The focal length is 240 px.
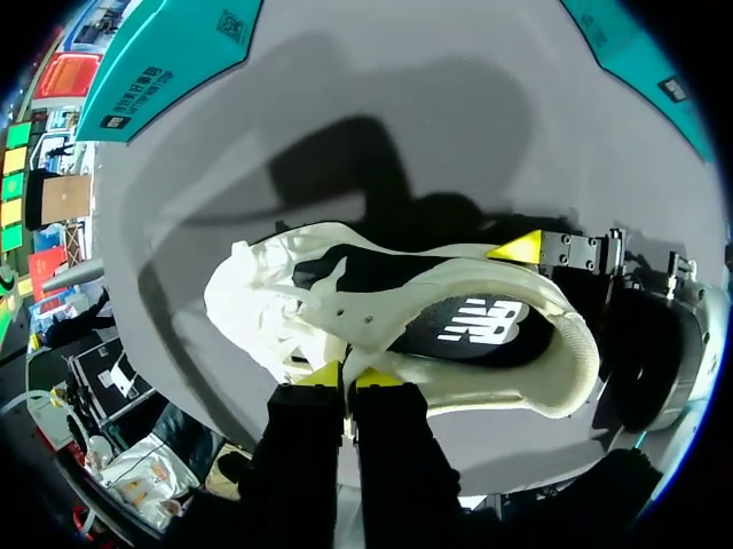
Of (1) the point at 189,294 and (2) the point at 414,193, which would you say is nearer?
(2) the point at 414,193

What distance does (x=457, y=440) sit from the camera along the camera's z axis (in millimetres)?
214

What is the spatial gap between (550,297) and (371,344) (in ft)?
0.298

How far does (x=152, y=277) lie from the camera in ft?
0.984

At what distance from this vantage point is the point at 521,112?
12.8 cm

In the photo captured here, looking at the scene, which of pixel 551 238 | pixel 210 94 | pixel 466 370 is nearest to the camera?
pixel 551 238

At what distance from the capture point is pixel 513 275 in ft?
0.331

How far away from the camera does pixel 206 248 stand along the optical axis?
24.3cm

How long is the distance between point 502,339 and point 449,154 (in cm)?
13.5

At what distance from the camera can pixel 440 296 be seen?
103 mm

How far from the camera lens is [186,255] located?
25.8 cm

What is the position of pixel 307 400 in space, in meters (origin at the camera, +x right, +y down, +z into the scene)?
(-0.017, 0.044, 0.075)

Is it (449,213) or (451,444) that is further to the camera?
(451,444)

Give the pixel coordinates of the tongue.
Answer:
(340, 334)

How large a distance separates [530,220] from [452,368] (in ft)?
0.416

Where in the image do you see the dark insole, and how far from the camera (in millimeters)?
[481, 326], 135 millimeters

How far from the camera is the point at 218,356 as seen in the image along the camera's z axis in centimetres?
28.3

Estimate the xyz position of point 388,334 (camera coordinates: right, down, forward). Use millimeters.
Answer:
(13, 26, 100)

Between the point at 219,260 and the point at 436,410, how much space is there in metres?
0.252
